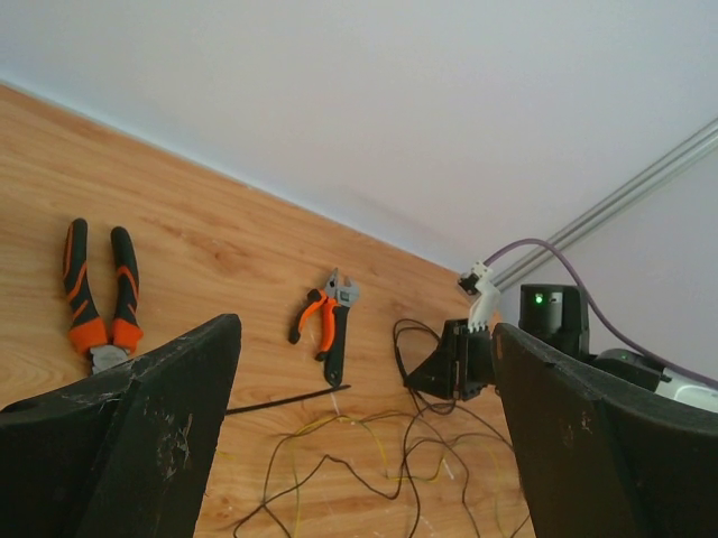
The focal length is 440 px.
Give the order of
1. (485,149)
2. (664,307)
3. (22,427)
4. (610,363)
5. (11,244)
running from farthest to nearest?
(664,307) > (485,149) > (610,363) > (11,244) > (22,427)

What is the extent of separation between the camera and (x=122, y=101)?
527 millimetres

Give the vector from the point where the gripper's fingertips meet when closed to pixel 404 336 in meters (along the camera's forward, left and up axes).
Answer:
(0.533, -0.061, -0.080)

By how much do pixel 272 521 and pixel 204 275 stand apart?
26.0cm

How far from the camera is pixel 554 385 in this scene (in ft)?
0.321

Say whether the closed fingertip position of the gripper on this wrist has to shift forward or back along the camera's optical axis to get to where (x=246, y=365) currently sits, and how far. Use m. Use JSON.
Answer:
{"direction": "forward", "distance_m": 0.304}

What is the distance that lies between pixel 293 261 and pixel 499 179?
1.412ft

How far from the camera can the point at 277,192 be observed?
0.696 m

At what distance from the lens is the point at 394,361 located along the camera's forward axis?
62.7 centimetres

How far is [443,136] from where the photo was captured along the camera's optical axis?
69.5 cm

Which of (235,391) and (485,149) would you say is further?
(485,149)

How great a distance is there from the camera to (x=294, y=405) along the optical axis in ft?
1.520

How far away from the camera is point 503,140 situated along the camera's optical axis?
0.735 metres

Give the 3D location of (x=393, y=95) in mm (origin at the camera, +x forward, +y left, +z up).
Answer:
(616, -38, 250)

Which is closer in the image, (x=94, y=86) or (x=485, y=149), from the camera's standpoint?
(x=94, y=86)

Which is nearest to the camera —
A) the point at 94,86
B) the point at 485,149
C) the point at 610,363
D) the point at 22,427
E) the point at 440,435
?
the point at 22,427

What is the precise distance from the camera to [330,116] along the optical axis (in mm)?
615

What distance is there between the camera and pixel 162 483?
0.095m

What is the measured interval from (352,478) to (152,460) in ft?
1.342

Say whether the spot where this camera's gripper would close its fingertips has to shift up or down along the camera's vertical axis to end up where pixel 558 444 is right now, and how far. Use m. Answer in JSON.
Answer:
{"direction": "down", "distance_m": 0.019}

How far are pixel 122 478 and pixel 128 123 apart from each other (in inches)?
22.84

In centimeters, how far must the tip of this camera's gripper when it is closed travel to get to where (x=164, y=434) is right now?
7.1

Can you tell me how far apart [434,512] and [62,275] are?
1.509 feet

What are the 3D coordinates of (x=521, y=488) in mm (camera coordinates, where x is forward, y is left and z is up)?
(646, -231, -320)

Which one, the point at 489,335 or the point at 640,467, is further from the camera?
the point at 489,335

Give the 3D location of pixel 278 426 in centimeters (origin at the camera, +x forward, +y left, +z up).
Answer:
(43.5, 8.7, -15.3)

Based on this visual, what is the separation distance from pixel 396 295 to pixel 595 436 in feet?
2.174
